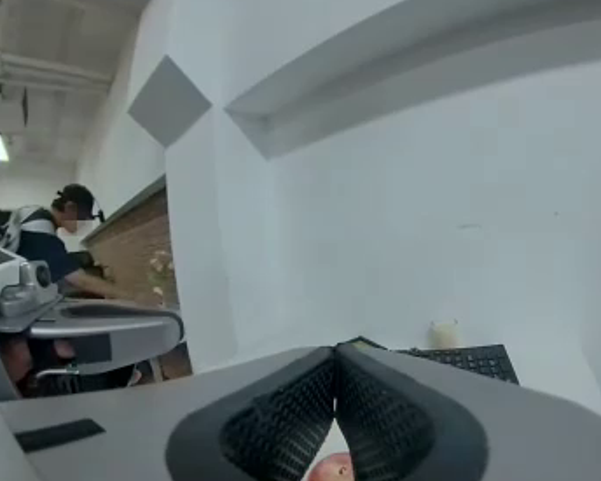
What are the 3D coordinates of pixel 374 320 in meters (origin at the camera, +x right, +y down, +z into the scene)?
(0.198, 0.222, 0.690)

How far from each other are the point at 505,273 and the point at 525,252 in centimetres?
6.1

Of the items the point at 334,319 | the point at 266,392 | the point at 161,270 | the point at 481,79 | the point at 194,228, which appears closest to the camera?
the point at 266,392

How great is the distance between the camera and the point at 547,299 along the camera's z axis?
40.7cm

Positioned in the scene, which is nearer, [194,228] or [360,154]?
[360,154]

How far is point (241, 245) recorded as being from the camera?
827 mm

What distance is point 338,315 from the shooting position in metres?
0.77

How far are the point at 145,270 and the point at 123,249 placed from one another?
0.71 metres

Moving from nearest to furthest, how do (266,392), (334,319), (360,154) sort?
(266,392) < (360,154) < (334,319)

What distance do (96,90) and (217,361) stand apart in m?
3.86

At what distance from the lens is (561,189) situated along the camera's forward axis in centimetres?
36.9

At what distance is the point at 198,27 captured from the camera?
733 millimetres

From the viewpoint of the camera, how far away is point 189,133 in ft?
2.97

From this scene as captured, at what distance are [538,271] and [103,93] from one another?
4453 millimetres

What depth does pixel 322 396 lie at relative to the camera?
0.331 ft

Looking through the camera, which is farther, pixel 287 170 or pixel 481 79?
pixel 287 170

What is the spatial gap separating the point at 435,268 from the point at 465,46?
0.54 m

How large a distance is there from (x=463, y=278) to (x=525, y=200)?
21.7 centimetres

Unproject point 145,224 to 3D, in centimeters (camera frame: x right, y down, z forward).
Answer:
(-126.4, -11.0, 203.2)

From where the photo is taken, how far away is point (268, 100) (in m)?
0.78

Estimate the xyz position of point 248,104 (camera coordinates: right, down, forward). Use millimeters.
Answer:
(-175, -437, 788)

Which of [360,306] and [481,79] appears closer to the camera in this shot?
[481,79]

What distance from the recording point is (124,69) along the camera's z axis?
2.14m
